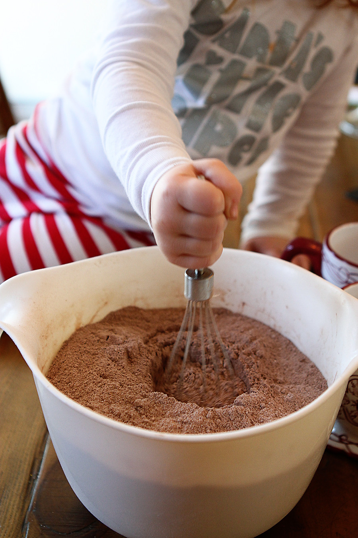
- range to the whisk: 51.1 cm.
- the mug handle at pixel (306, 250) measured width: 3.8 cm.
